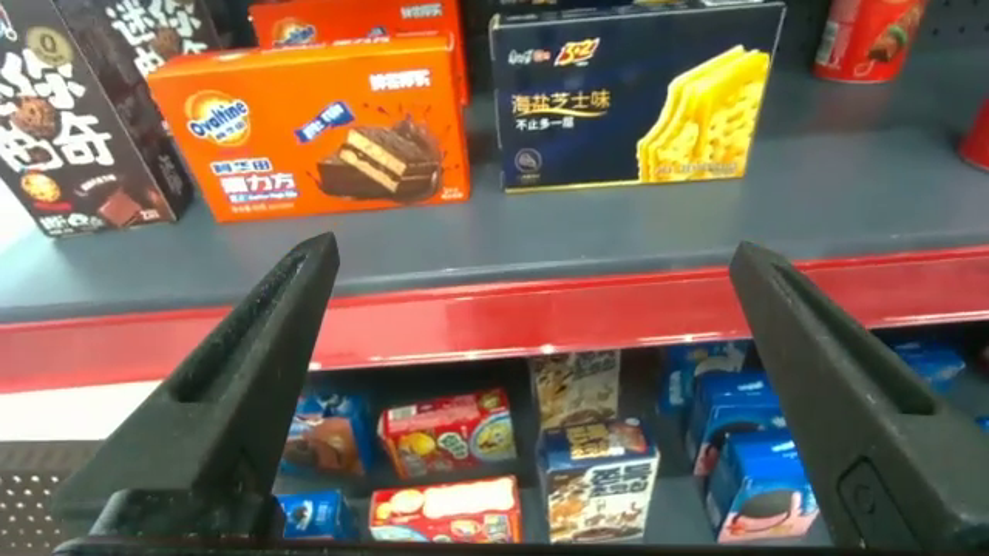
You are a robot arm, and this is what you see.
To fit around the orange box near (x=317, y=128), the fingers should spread ten centimetres.
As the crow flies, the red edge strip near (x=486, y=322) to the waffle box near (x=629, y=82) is sixteen centimetres.
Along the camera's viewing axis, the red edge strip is twenty-eight centimetres out.
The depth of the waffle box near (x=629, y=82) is thirty centimetres.
